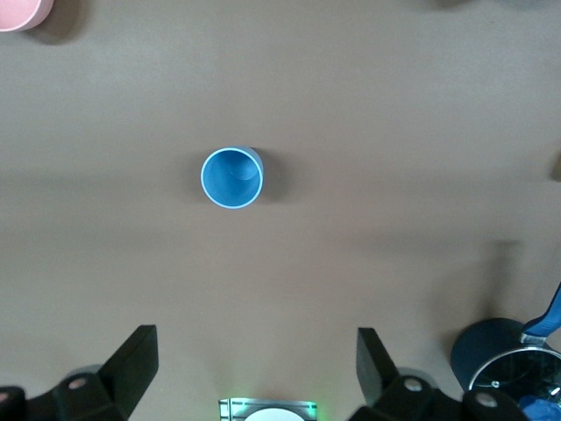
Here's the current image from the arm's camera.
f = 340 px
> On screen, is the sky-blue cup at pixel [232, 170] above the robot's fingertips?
yes
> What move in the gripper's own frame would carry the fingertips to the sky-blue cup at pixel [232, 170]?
left: 63 mm; up: 81 mm; forward: 374 mm
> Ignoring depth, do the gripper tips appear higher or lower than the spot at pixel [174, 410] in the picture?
higher
